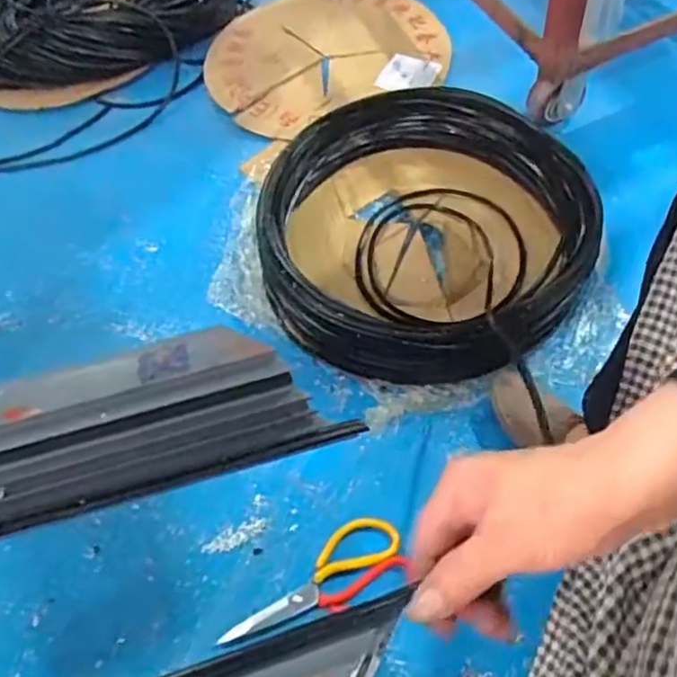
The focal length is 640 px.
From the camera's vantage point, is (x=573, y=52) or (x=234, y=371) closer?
(x=234, y=371)

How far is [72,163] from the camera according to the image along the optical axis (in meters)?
1.167

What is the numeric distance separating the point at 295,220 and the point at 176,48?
50.7 cm

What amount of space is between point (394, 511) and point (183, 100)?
0.858 meters

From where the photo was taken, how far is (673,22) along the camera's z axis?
35.83 inches

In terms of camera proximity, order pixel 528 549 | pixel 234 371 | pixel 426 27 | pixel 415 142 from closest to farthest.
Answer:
pixel 528 549, pixel 234 371, pixel 415 142, pixel 426 27

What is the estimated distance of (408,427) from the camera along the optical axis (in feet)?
2.706

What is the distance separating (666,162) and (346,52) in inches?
24.59

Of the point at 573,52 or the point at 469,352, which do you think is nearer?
the point at 469,352

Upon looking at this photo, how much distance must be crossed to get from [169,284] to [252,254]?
0.132 m

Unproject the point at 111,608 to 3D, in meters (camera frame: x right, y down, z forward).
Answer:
(-0.257, 0.305, 0.780)

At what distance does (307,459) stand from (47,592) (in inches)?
13.11

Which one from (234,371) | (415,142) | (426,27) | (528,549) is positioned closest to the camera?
(528,549)

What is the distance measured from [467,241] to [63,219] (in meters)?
0.656

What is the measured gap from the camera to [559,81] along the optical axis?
935mm

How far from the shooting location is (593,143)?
1.023 metres

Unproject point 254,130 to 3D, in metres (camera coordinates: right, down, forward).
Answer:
(-0.150, -0.374, 1.144)

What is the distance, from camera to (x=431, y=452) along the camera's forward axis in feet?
2.638

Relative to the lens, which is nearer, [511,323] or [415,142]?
[511,323]

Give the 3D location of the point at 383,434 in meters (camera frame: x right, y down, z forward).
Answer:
(0.058, 0.121, 0.824)

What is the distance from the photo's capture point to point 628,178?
38.57 inches

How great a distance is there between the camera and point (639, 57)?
1087 millimetres

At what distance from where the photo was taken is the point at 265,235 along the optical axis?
2.955 feet
